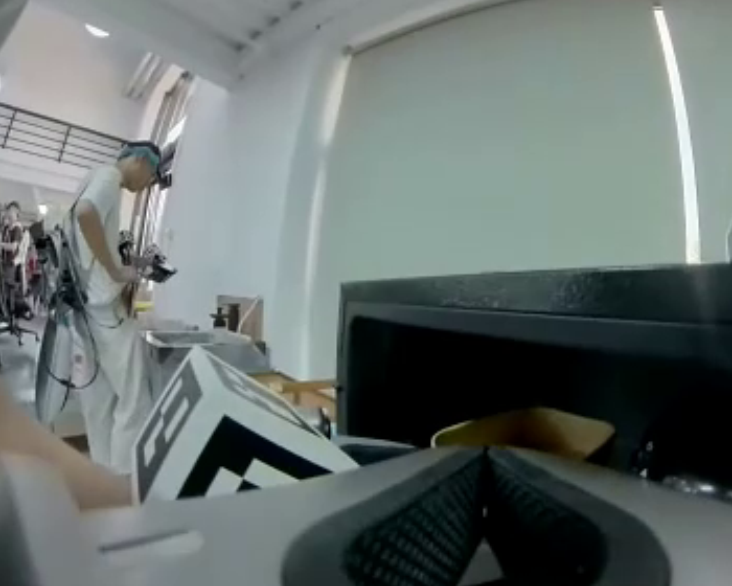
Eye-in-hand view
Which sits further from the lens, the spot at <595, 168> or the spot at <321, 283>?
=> The spot at <321, 283>.
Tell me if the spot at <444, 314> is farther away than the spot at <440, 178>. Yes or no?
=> No.
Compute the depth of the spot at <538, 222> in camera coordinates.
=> ~98.9 centimetres.
